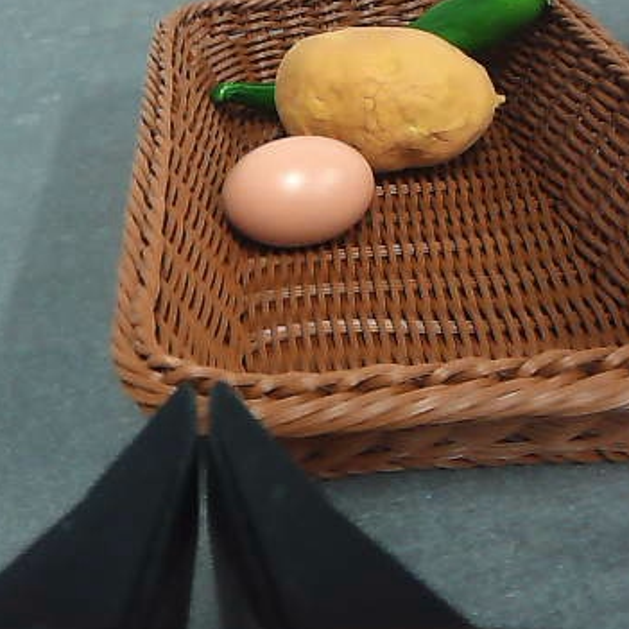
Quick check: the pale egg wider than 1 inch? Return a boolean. True
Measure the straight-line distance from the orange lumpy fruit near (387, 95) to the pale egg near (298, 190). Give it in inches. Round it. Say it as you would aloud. Two inches.
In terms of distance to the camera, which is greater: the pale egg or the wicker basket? The pale egg.
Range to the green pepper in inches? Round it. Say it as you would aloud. Fifteen inches.
